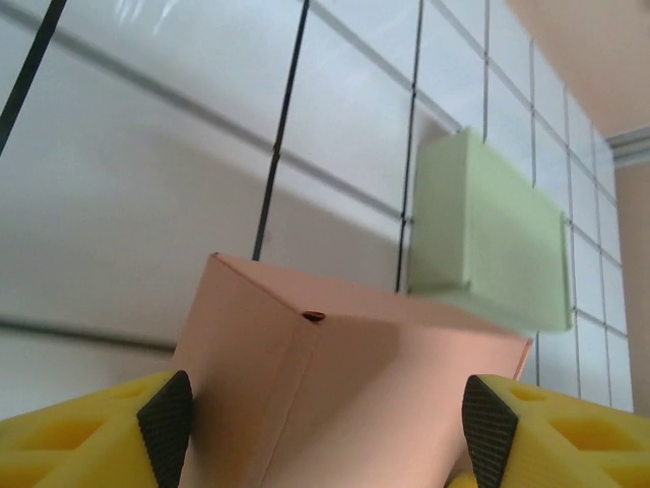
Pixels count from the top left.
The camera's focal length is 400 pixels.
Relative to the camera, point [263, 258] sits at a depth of 18.6 centimetres.
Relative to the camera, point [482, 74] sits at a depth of 36.5 centimetres.
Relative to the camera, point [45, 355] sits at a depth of 12.7 centimetres.
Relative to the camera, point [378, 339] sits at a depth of 10.6 centimetres.
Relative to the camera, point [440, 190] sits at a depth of 25.2 centimetres.
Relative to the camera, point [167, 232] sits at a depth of 15.9 centimetres.
